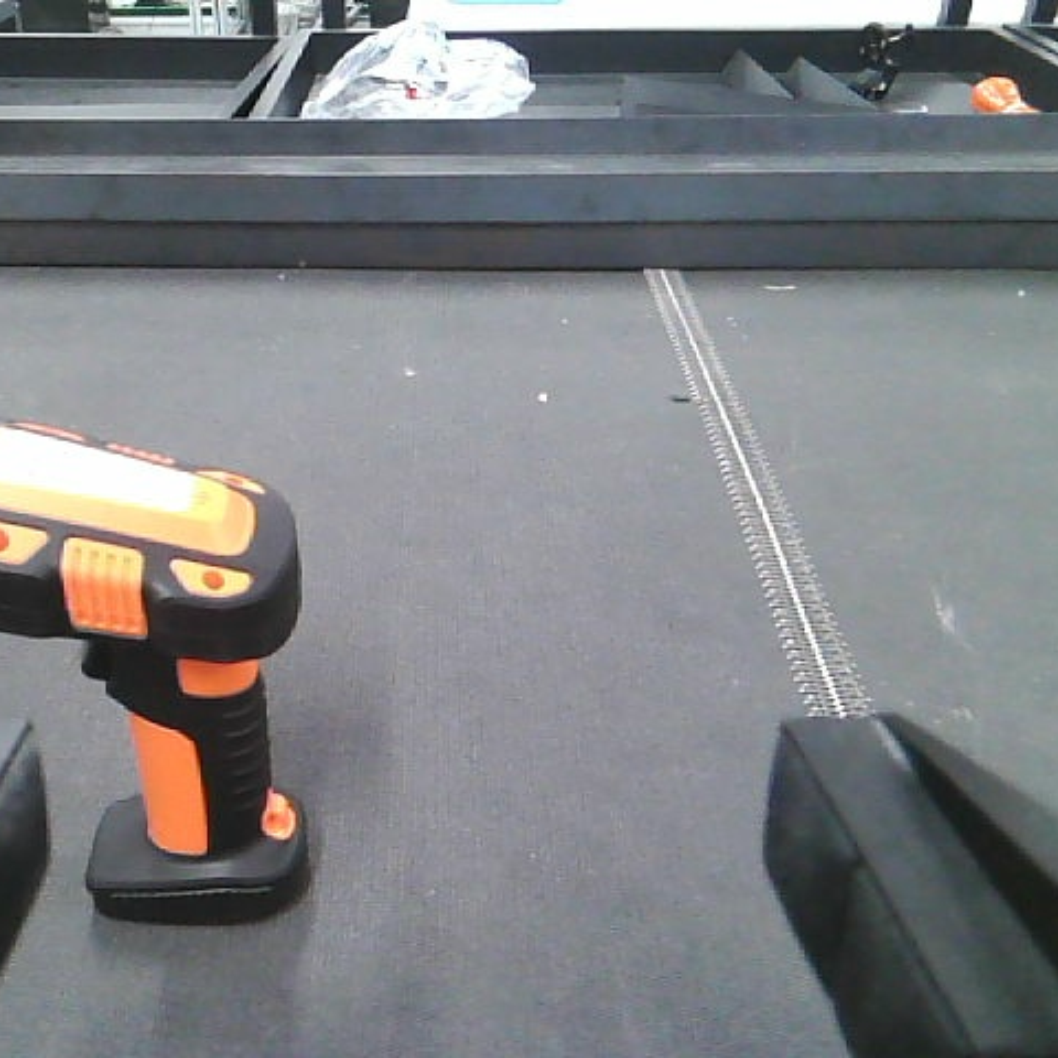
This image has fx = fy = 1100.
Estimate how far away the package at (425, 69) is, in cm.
153.1
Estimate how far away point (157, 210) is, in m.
0.862
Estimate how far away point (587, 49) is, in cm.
167.6
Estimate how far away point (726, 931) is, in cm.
39.4
